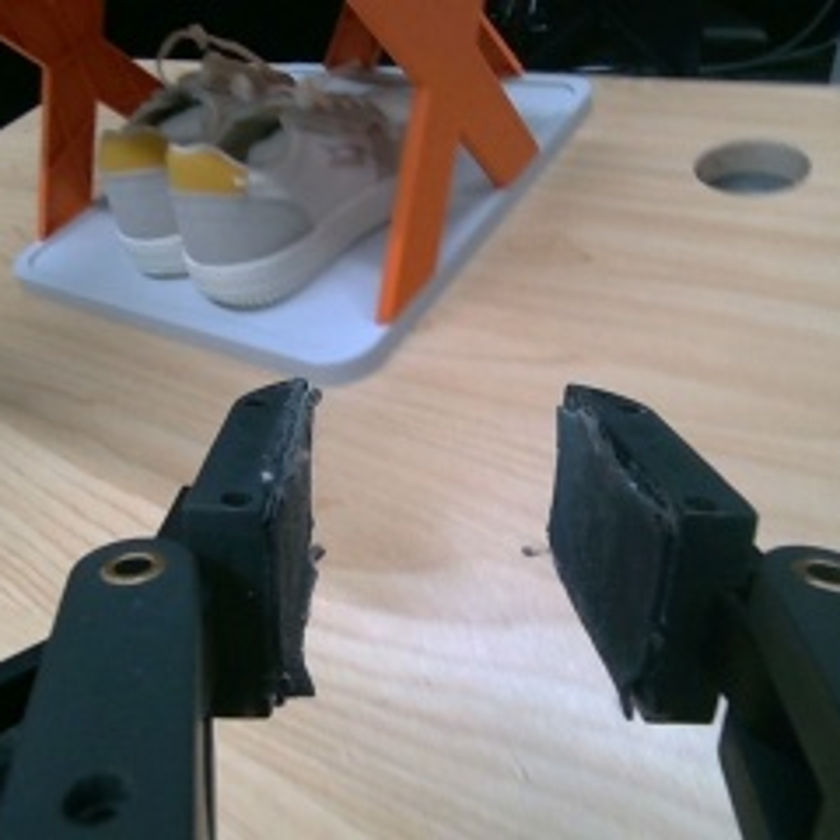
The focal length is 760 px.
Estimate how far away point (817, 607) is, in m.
0.065
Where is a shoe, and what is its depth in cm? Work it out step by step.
Pixel: (285, 187)
Edge pixels: (262, 108), (337, 258)
Size in the image = √((337 - 262)² + (258 - 108)²) = 168 px
Real size ≈ 7.1 cm
Distance from the camera = focal length × real size / size in the image = 760 × 7.1 / 168 = 32.1 cm
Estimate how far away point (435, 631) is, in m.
0.224
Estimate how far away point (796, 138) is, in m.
0.364
